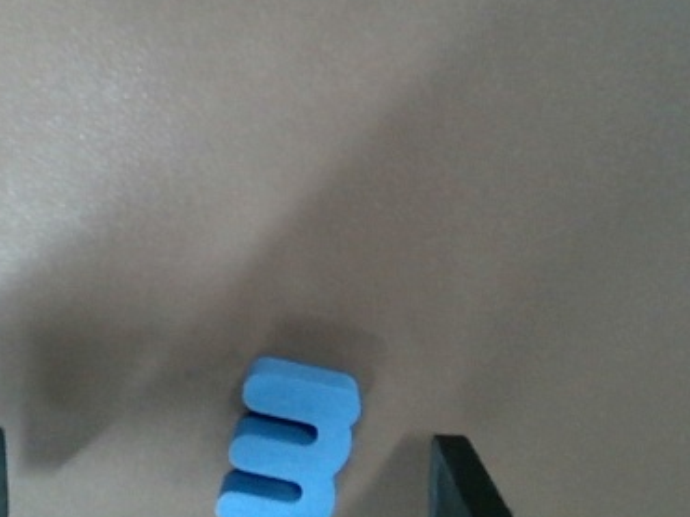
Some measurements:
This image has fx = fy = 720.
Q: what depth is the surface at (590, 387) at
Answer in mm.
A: Approximately 162 mm.
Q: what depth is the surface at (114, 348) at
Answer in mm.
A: Approximately 151 mm.
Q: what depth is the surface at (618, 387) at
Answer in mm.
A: Approximately 162 mm.
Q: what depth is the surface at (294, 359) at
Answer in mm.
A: Approximately 155 mm.
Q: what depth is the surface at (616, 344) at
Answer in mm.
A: Approximately 159 mm.
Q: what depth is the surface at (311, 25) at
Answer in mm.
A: Approximately 135 mm.
